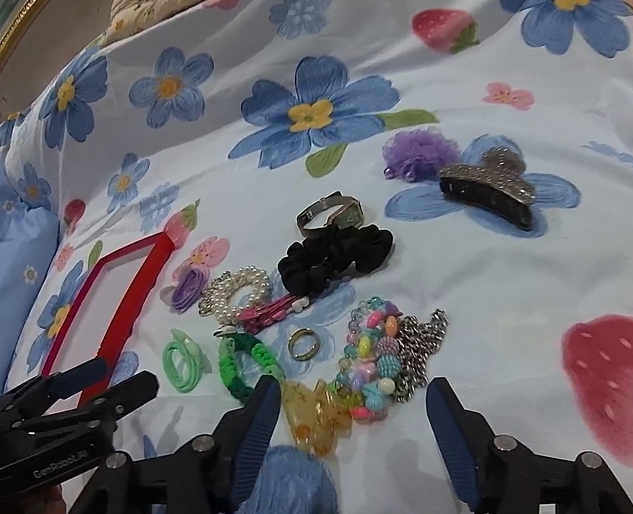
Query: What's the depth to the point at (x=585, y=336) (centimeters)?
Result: 13.3cm
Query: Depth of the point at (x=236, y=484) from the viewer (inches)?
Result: 2.5in
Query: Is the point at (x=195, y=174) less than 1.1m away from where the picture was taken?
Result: yes
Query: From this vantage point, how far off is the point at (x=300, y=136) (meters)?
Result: 0.462m
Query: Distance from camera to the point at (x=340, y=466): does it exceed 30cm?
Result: no
